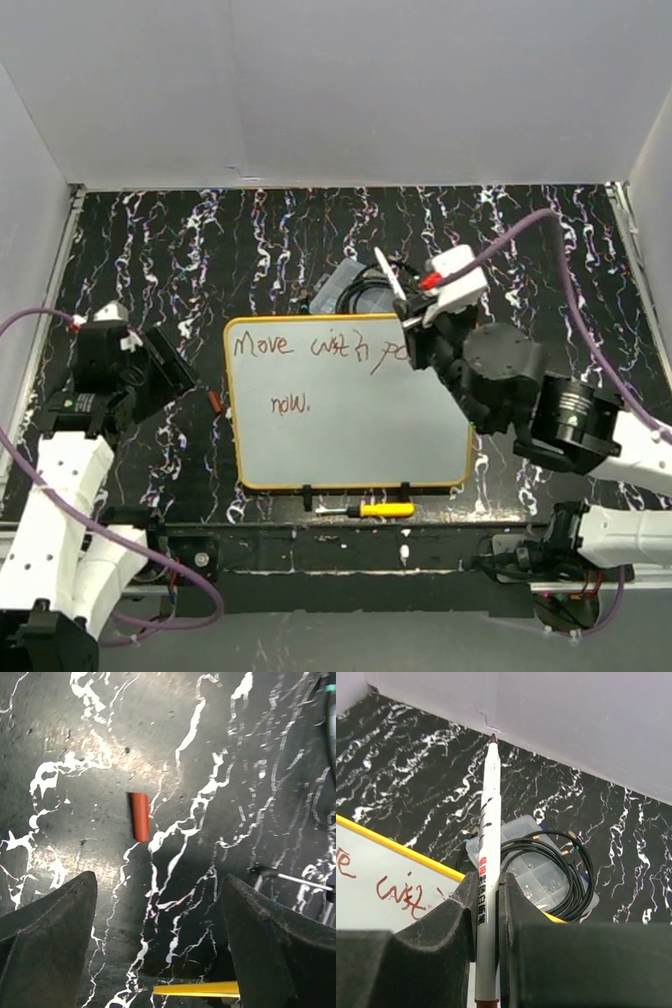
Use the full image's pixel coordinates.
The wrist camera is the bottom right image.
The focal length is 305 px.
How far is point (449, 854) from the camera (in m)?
0.544
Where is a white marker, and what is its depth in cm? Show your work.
Position in the image: (490, 812)
Edge pixels: (477, 871), (499, 871)
Size in the image = 499 - 477 = 22 px
Physical size ≈ 1.0 cm
Depth = focal length × physical size / size in the image = 305 × 1.0 / 22 = 13.9 cm
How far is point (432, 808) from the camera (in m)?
0.602
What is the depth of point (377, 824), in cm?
56.8
